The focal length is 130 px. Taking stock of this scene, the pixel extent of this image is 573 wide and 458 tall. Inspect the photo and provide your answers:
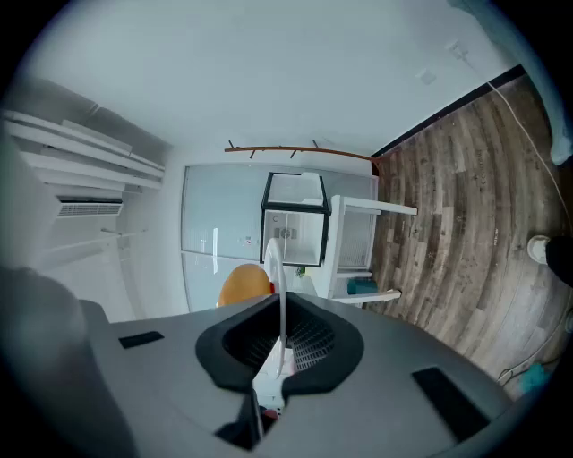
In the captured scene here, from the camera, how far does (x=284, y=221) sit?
112.9 centimetres

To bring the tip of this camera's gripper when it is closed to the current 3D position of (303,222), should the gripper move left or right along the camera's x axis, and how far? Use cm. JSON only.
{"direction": "right", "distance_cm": 15.8}

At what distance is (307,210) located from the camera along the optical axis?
87.5 cm

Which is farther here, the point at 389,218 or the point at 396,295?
the point at 389,218

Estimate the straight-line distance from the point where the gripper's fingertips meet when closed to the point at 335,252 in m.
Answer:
0.809

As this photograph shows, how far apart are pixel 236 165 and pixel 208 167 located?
1.179 feet

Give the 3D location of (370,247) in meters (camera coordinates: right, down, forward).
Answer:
(0.982, 0.239, 1.420)

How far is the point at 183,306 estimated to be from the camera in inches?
59.89

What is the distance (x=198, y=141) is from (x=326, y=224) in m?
1.695

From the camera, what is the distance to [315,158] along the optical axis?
1359 millimetres

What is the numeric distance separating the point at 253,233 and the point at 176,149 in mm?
1496

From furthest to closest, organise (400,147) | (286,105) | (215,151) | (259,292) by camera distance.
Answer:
(215,151), (400,147), (286,105), (259,292)

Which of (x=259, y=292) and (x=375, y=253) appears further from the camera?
(x=375, y=253)

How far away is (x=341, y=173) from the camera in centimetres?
139.2

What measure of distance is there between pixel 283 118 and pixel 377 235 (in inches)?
59.53

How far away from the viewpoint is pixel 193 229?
1.437 meters

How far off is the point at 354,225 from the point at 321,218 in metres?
0.699

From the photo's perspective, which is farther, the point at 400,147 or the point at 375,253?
the point at 375,253

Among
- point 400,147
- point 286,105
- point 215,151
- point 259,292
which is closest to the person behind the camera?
point 259,292

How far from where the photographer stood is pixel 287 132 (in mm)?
1178

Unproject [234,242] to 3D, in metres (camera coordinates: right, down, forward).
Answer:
(-0.581, 0.179, 1.454)

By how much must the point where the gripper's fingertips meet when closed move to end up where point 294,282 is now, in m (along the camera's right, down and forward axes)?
(0.098, 0.564, 1.332)

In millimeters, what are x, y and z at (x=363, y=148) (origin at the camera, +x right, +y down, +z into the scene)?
(862, -874, 1269)

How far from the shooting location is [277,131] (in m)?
1.154

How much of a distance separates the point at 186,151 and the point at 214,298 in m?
1.894

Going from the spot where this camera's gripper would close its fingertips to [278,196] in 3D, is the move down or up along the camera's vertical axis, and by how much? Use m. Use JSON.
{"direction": "up", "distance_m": 0.264}

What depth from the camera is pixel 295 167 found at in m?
1.386
